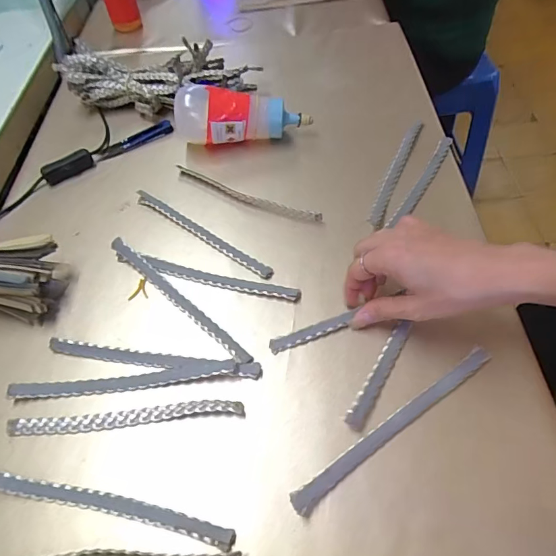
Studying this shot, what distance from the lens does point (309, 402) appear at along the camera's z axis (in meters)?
0.338

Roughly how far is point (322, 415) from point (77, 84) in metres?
0.535

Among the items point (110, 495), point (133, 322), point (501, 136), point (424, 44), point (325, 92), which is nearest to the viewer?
point (110, 495)

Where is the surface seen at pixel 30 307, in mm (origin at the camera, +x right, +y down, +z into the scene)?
(-224, 27, 383)

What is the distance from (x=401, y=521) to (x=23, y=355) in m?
0.336

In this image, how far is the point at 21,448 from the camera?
0.332 meters

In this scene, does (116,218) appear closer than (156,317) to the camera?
No

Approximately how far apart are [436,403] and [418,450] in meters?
0.039

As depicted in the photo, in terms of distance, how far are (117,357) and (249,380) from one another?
0.117 meters

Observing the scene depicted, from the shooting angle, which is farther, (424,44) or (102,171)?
(424,44)

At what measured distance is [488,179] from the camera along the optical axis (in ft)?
4.787

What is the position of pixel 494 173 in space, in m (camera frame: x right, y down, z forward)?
(0.753, -0.366, 1.474)

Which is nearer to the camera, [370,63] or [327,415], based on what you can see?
[327,415]

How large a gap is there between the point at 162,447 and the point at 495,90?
1135 millimetres

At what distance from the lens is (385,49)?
0.619 meters

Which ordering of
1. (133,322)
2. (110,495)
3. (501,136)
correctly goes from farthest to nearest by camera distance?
(501,136)
(133,322)
(110,495)

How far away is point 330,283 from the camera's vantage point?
399 millimetres

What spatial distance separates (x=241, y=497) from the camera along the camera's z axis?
30.5cm

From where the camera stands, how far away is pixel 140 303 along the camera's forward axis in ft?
1.320

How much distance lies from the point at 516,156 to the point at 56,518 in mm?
1675

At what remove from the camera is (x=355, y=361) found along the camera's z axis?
1.158 feet

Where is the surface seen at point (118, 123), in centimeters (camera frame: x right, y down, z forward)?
(-22.1, -21.3, 58.5)

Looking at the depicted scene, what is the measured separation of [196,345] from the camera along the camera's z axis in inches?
14.56
